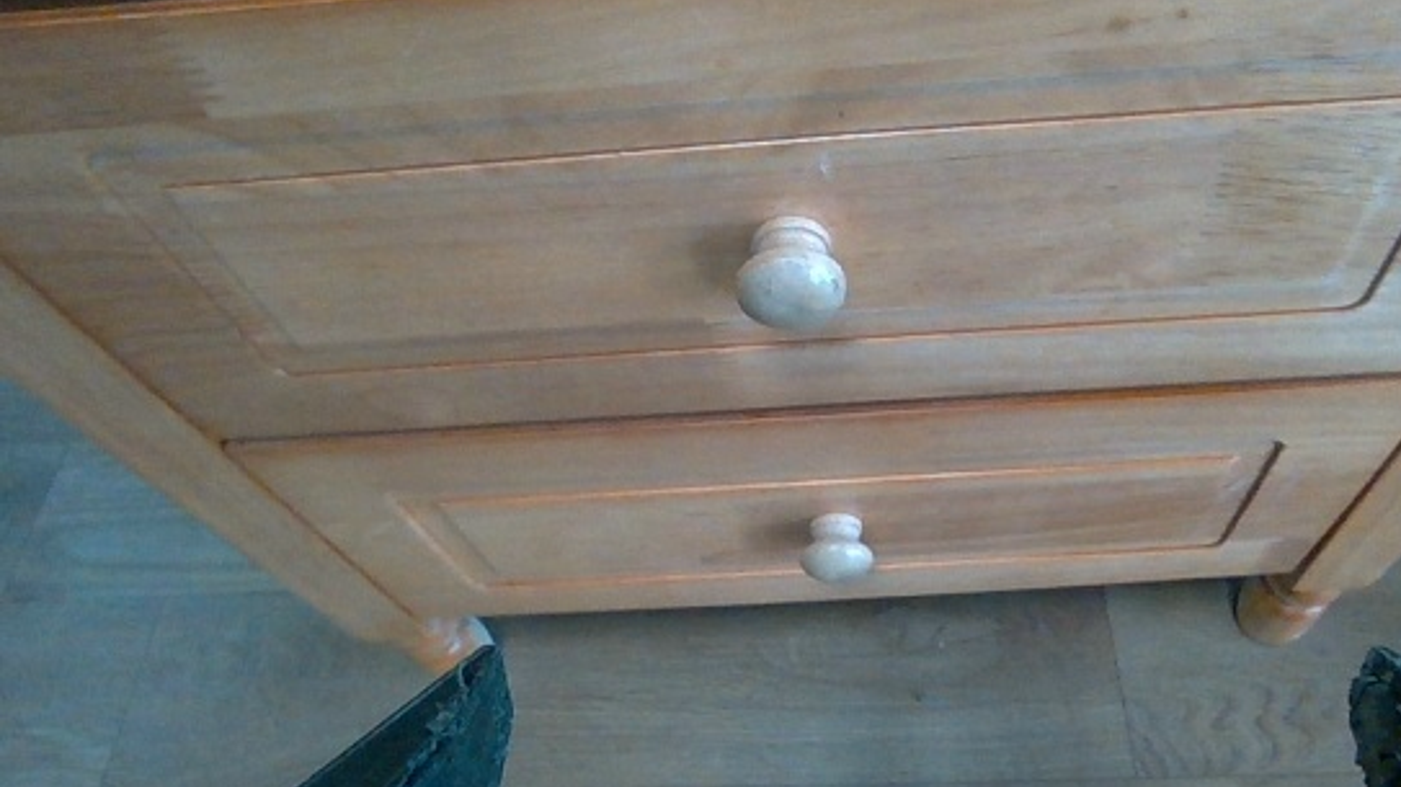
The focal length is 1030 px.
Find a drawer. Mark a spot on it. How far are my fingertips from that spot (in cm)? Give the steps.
Where the fingertips would meet: pixel (908, 674), depth ≈ 10.0 cm
Drawer: pixel (1167, 483), depth ≈ 34.3 cm
Ahead = object depth - fingertip depth = 34.3 - 10.0 = 24.3 cm
Right of the fingertips ≈ 10.6 cm
Down from the fingertips ≈ -0.9 cm
Total distance = √(ahead² + right² + down²) = √(24.3² + 10.6² + (-0.9)²) = 26.5 cm
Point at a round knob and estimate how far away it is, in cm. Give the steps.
Position in the image: (793, 287)
Edge pixels: (792, 218), (792, 328)
Span in pixels = 328 - 218 = 110 px
Physical span ≈ 2.5 cm
Distance = focal length × physical span / span in pixels = 1030 × 2.5 / 110 = 23.4 cm
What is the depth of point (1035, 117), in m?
0.207
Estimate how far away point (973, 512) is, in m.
0.356
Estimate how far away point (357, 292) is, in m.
0.249
